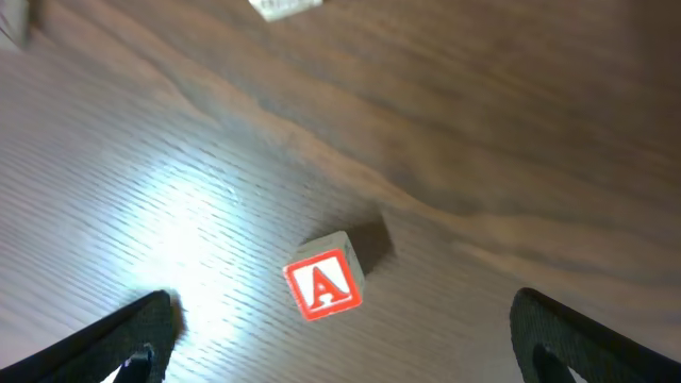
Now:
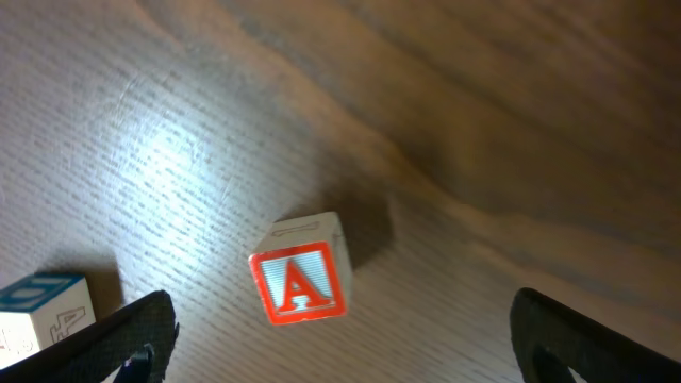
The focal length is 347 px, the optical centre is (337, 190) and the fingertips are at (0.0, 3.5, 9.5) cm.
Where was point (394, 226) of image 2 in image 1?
[390, 235]
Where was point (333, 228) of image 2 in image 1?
[344, 241]
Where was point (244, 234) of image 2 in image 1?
[276, 258]
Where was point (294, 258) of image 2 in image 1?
[317, 265]
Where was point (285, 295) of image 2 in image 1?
[314, 295]
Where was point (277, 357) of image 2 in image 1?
[314, 360]
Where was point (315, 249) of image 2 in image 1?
[332, 256]
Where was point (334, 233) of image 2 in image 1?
[345, 245]
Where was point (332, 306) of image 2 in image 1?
[350, 299]
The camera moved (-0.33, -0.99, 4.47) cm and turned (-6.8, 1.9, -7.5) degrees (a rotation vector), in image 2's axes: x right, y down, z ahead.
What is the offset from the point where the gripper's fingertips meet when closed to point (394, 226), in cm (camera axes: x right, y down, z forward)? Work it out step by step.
Match in image 1: (390, 235)
Lens distortion: small
Without the rotation = (390, 235) rotated by (6.8, -1.9, 7.5) degrees = (374, 199)
Shift in y = 199 - 226 = -27 px
Pixels from centre = 199 - 190 = 9 px
Depth = (focal length * move down - pixels from centre * move ahead) / shift = (347 * (-0.99) - 9 * 4.47) / (-27) = (-343.53 - 40.23) / (-27) = -383.76 / (-27) = 14.2 cm
Right of the camera = (x - centre x) * depth / focal length = (394 - 337) * 14.2 / 347 = 2.3 cm
Down from the camera = (y - centre y) * depth / focal length = (226 - 190) * 14.2 / 347 = 1.5 cm
From the fingertips = (right, down, depth) - fingertips = (2.3, 1.5, 14.2) - (0.0, 3.5, 9.5) = (2.3, -2.0, 4.7) cm
Between the fingers? no
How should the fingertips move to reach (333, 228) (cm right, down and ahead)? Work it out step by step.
Match in image 1: (344, 241)
Lens distortion: small
Without the rotation = (344, 241) rotated by (6.8, -1.9, 7.5) degrees = (329, 199)
Shift in y = 199 - 228 = -29 px
Pixels from centre = 199 - 190 = 9 px
Depth = (focal length * move down - pixels from centre * move ahead) / shift = (347 * (-0.99) - 9 * 4.47) / (-29) = (-343.53 - 40.23) / (-29) = -383.76 / (-29) = 13.2 cm
Right of the camera = (x - centre x) * depth / focal length = (333 - 337) * 13.2 / 347 = -0.2 cm
Down from the camera = (y - centre y) * depth / focal length = (228 - 190) * 13.2 / 347 = 1.4 cm
From the fingertips = (right, down, depth) - fingertips = (-0.2, 1.4, 13.2) - (0.0, 3.5, 9.5) = (-0.2, -2.1, 3.7) cm
Between the fingers? no
